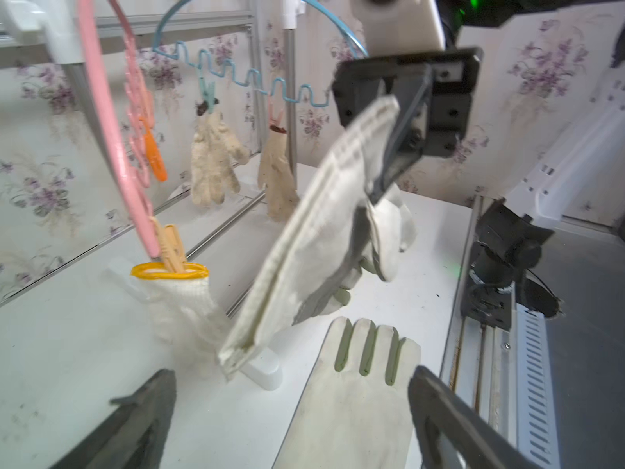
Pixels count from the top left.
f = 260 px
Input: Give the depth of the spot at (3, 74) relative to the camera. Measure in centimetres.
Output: 41.1cm or so.
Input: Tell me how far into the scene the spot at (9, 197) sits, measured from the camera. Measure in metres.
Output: It's about 0.456m away.
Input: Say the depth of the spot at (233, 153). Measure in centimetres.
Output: Close to 58.8cm.
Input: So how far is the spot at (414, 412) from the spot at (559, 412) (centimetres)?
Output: Just about 42.3cm.
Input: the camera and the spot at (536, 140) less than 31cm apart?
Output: no
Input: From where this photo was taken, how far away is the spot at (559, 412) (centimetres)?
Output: The depth is 36.8cm.
